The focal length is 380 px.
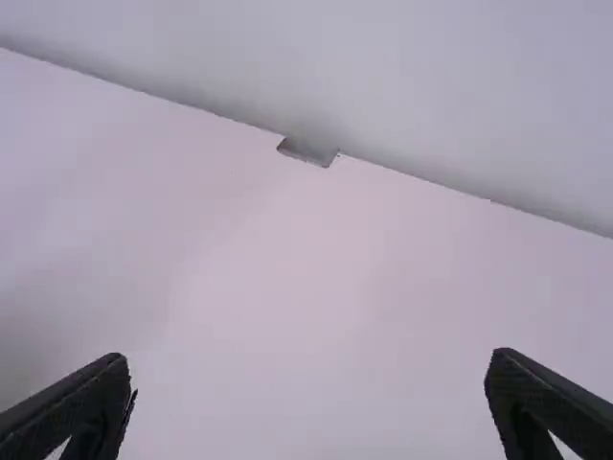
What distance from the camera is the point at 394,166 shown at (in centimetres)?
43.5

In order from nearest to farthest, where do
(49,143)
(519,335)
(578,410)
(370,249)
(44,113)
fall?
(578,410) → (519,335) → (370,249) → (49,143) → (44,113)

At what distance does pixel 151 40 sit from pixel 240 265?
331 mm

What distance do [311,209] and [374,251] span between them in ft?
0.249

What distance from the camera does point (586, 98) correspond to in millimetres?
306

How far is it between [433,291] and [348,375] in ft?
0.343

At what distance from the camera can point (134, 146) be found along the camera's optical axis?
0.422 metres

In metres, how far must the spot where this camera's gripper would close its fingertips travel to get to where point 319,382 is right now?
0.180

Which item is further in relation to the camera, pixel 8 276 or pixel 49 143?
pixel 49 143

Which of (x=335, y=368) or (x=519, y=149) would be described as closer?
(x=335, y=368)

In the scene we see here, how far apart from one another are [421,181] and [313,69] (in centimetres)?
16.6

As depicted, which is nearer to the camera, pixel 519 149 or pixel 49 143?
pixel 519 149

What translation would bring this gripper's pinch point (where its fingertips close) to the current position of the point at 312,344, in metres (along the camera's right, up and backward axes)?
(0.003, -0.047, -0.184)

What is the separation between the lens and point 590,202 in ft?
1.196

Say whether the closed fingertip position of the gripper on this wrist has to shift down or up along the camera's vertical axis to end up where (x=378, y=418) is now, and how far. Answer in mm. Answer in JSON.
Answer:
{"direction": "down", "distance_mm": 87}

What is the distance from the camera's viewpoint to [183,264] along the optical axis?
321mm

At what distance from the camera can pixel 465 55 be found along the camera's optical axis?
323 millimetres

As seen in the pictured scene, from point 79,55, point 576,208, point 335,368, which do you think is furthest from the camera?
point 79,55

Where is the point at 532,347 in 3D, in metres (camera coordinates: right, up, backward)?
(0.172, -0.087, -0.285)

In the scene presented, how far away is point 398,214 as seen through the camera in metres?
0.371

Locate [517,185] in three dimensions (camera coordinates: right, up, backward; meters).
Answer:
(0.217, 0.051, -0.385)

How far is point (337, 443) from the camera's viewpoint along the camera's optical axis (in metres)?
0.237

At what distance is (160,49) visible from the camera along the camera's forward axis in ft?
1.528

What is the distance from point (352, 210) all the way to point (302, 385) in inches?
6.97

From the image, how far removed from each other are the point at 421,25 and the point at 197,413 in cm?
35.2

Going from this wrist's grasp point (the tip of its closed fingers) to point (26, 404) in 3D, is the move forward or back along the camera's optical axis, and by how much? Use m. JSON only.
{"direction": "back", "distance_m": 0.028}

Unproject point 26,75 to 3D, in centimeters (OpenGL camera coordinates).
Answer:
(-38.7, 21.9, -51.2)
